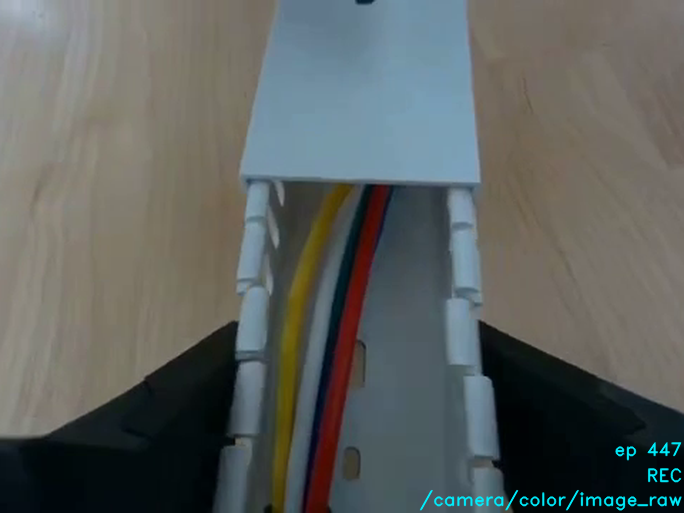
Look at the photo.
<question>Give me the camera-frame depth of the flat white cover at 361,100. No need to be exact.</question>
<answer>Around 10 centimeters</answer>
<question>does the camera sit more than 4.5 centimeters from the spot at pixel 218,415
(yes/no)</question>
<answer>Yes</answer>
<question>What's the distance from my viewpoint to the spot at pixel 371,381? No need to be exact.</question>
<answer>Around 12 centimeters</answer>
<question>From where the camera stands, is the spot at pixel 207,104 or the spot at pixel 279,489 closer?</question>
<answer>The spot at pixel 279,489</answer>
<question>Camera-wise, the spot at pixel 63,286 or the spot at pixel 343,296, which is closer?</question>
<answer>The spot at pixel 343,296</answer>
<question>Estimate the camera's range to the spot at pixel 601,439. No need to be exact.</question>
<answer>Around 6 centimeters</answer>
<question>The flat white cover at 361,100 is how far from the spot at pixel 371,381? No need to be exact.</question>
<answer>Around 7 centimeters</answer>
